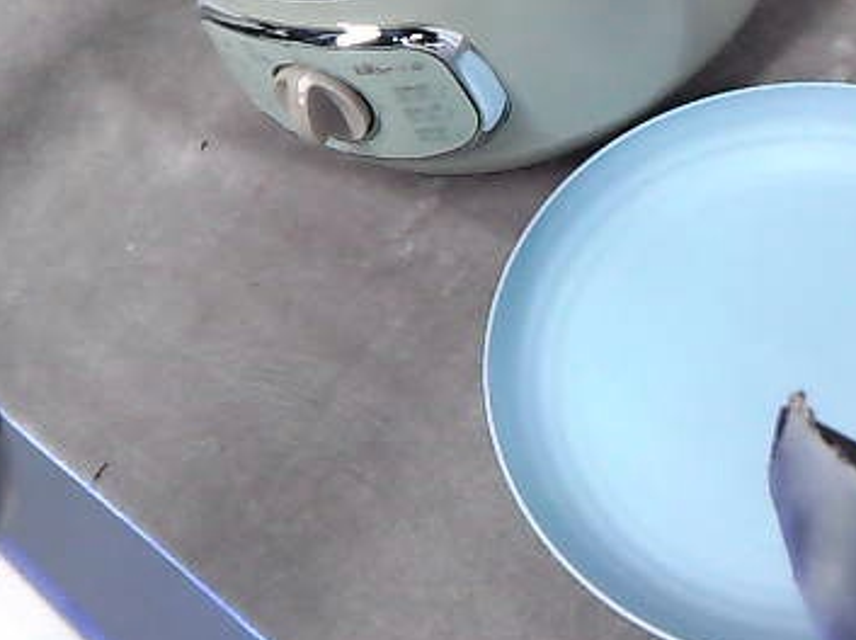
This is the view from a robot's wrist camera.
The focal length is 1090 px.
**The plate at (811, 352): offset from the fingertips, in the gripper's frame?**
14.1 cm to the right; 10.2 cm down; 21.4 cm forward

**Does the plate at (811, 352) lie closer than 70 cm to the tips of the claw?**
yep

